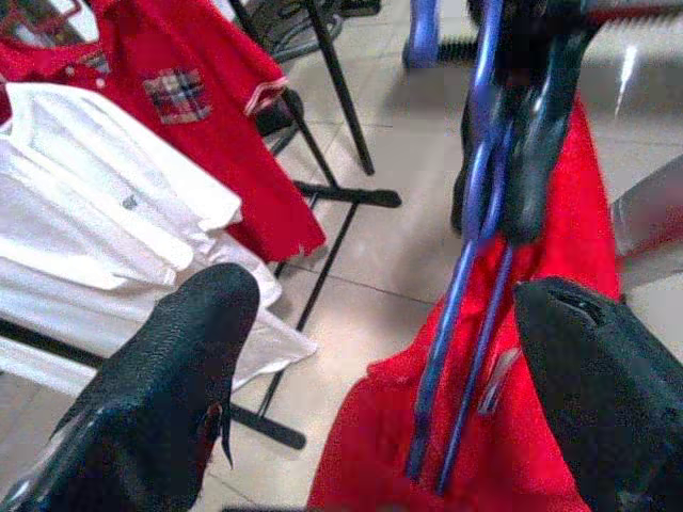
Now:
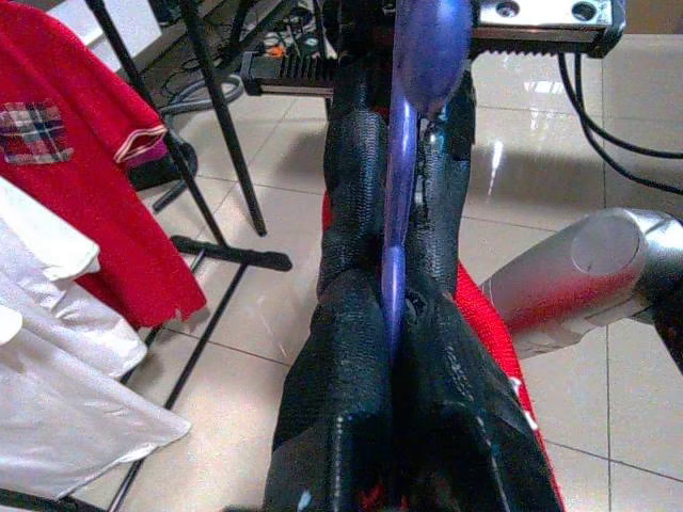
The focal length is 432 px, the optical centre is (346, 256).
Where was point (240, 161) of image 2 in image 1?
[349, 103]
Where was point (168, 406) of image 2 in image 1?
[298, 330]
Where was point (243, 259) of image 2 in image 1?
[354, 199]
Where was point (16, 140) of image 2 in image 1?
[168, 102]
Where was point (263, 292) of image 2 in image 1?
[374, 229]
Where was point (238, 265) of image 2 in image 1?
[350, 204]
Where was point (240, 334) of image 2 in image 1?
[356, 268]
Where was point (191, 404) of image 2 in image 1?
[317, 330]
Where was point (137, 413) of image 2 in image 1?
[276, 332]
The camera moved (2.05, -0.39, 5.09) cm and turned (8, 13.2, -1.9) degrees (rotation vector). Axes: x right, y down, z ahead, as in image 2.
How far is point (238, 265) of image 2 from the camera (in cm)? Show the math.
In image 1: (350, 204)
Lens distortion: small
With the camera's turn undone = (350, 204) rotated by (-8, -13.2, 1.9) degrees = (250, 263)
Shift in x = 250 − 238 = 12 px
Pixels from centre = 250 − 346 = -96 px
Depth = (focal length × move right − pixels from centre × move ahead) ÷ shift = (432 × 2.05 − (-96) × 5.09) ÷ 12 = (885.6 − (-488.64)) ÷ 12 = 1374.24 ÷ 12 = 114.5 cm
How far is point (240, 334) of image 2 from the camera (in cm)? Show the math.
In image 1: (356, 268)
Lens distortion: small
With the camera's turn undone = (356, 268) rotated by (-8, -13.2, 1.9) degrees = (253, 329)
Shift in x = 253 − 240 = 13 px
Pixels from centre = 253 − 346 = -93 px
Depth = (focal length × move right − pixels from centre × move ahead) ÷ shift = (432 × 2.05 − (-93) × 5.09) ÷ 13 = (885.6 − (-473.37)) ÷ 13 = 1358.97 ÷ 13 = 104.5 cm
